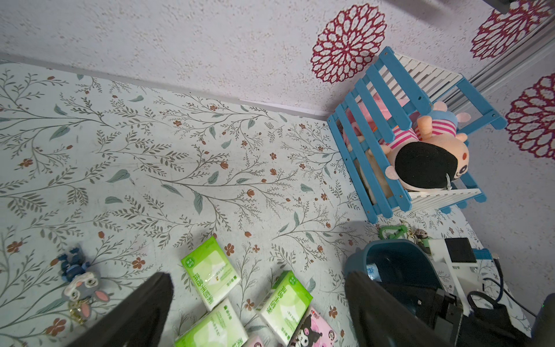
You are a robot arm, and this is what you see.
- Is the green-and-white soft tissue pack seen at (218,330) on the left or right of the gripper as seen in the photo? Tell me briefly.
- Looks like left.
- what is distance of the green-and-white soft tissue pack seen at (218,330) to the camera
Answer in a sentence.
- I'd estimate 0.249 m.
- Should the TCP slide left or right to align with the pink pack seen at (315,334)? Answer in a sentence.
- It's right for the pink pack seen at (315,334).
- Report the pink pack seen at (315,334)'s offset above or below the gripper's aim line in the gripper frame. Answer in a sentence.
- I'd say 0.237 m down.
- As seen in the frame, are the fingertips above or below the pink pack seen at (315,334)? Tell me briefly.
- The fingertips appear above the pink pack seen at (315,334) in the frame.
